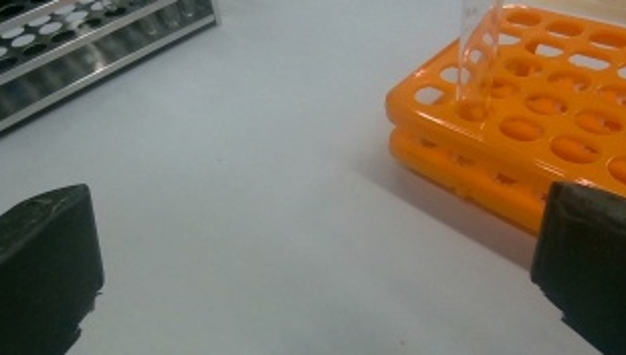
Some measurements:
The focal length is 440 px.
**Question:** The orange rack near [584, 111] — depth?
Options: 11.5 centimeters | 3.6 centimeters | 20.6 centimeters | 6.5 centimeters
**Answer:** 20.6 centimeters

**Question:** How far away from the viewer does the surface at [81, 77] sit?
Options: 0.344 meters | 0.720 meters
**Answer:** 0.344 meters

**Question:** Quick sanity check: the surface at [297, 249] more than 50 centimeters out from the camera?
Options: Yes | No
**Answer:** No

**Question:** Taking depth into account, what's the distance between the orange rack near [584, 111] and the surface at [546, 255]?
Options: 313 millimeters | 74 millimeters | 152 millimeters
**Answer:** 152 millimeters

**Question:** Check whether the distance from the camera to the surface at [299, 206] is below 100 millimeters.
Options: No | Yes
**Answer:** No

